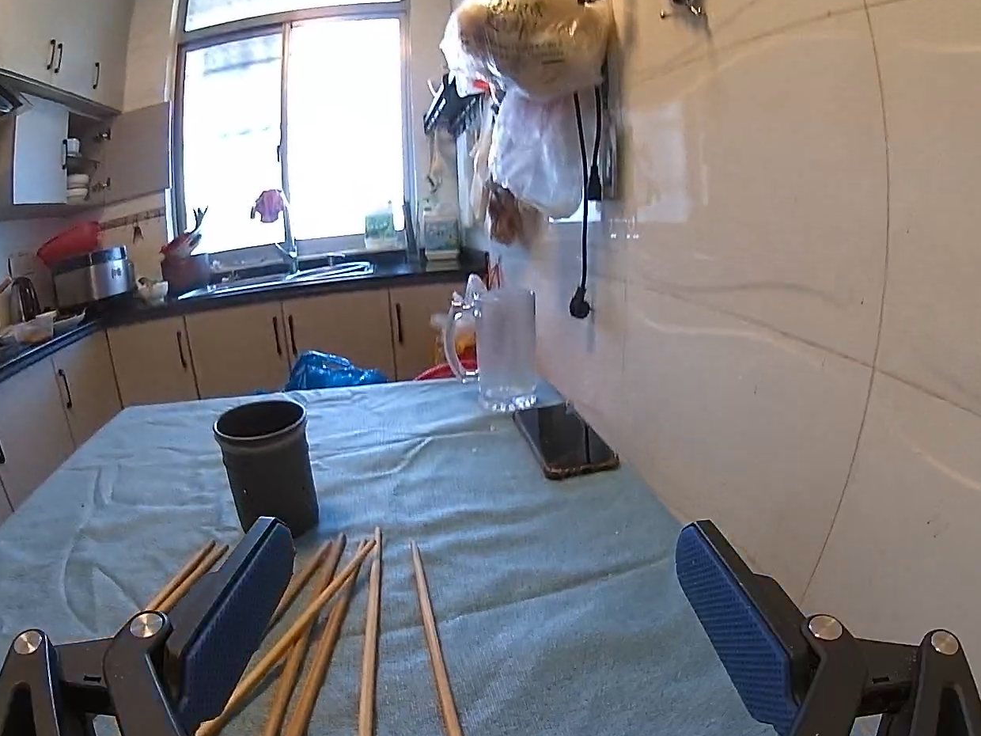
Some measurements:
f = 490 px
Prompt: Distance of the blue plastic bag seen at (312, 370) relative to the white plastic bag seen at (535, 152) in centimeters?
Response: 68.1

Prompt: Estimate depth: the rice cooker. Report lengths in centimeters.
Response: 130.0

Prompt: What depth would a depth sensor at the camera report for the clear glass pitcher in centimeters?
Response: 60.8

